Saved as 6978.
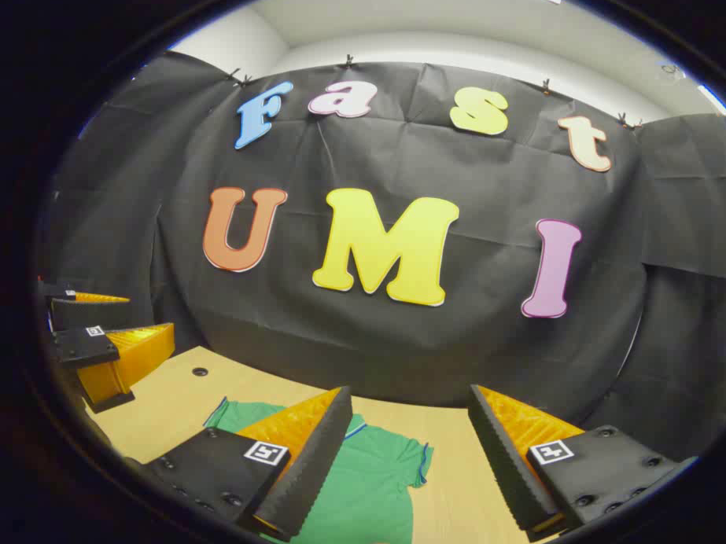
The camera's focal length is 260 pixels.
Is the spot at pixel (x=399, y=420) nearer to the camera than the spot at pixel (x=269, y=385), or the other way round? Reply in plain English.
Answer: Weighing the spot at pixel (x=269, y=385) against the spot at pixel (x=399, y=420) for camera distance, the nearer is the spot at pixel (x=399, y=420).
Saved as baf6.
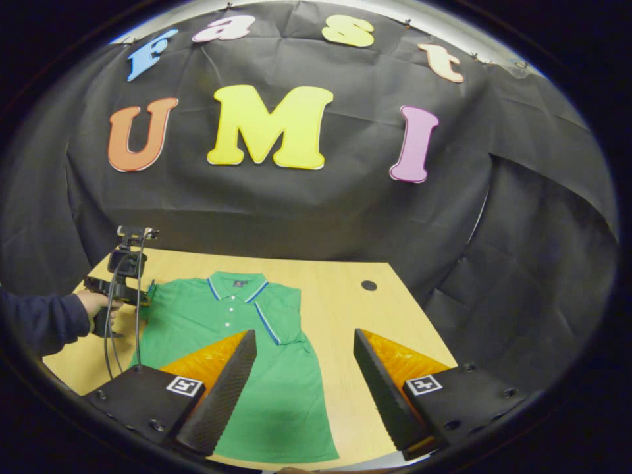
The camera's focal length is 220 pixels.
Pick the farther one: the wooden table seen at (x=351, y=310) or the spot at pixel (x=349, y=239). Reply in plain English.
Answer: Comparing how far the wooden table seen at (x=351, y=310) and the spot at pixel (x=349, y=239) are from the camera, the farther is the spot at pixel (x=349, y=239).
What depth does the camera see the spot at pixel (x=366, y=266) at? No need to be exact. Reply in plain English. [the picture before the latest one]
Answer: The camera is separated from the spot at pixel (x=366, y=266) by 66cm.
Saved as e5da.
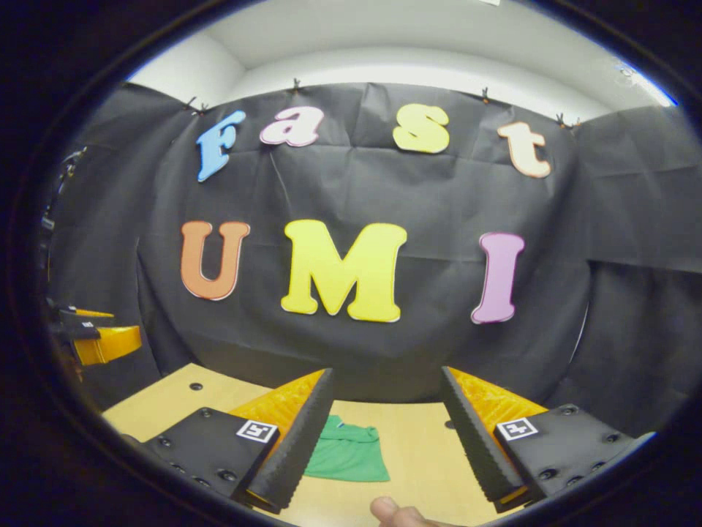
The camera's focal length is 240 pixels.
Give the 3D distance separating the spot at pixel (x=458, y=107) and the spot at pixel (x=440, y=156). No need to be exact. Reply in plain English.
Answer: The vector from the spot at pixel (x=458, y=107) to the spot at pixel (x=440, y=156) has a length of 33cm.
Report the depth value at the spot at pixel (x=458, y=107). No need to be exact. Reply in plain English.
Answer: In this image, the depth of the spot at pixel (x=458, y=107) is roughly 65cm.
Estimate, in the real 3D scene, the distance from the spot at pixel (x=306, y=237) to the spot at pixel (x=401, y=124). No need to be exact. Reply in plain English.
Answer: Measured in 3D, the distance from the spot at pixel (x=306, y=237) to the spot at pixel (x=401, y=124) is 56cm.
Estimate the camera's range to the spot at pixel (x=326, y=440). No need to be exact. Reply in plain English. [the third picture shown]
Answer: The distance between the lens and the spot at pixel (x=326, y=440) is 45cm.
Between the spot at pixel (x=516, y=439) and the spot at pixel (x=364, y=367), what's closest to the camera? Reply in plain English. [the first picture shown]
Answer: Of the spot at pixel (x=516, y=439) and the spot at pixel (x=364, y=367), the one in front from the camera's view is the spot at pixel (x=516, y=439).
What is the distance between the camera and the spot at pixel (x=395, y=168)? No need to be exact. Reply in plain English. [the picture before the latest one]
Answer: The distance from the camera to the spot at pixel (x=395, y=168) is 62cm.
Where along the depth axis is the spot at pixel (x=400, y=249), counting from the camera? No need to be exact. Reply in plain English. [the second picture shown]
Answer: Looking through the camera, the spot at pixel (x=400, y=249) is about 78cm away.
